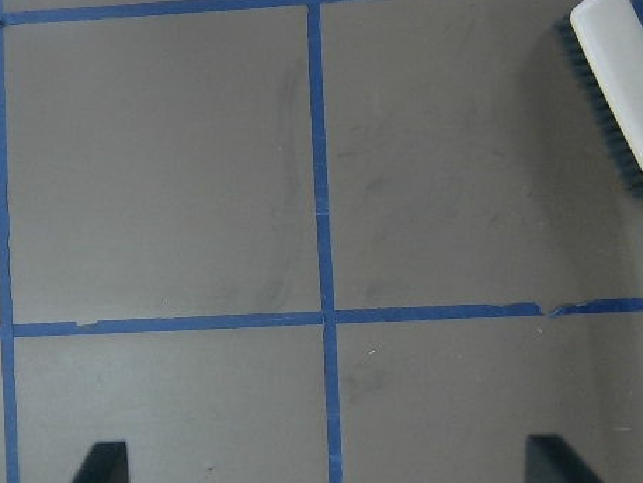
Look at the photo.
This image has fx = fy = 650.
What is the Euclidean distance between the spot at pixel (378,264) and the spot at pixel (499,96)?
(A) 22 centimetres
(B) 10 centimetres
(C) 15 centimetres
(C) 15 centimetres
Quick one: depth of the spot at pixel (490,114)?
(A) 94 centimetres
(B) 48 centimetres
(B) 48 centimetres
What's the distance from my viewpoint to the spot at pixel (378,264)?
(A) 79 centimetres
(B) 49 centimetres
(B) 49 centimetres
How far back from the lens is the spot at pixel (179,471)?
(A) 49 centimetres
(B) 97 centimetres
(A) 49 centimetres
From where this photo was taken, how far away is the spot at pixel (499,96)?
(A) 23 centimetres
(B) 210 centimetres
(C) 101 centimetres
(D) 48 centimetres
(D) 48 centimetres
